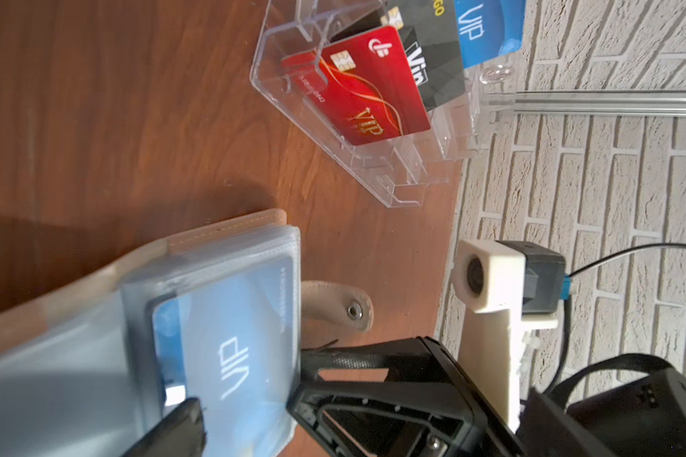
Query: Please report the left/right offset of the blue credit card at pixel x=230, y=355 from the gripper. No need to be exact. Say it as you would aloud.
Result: left: five centimetres
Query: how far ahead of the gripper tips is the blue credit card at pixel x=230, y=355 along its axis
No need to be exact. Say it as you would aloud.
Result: two centimetres
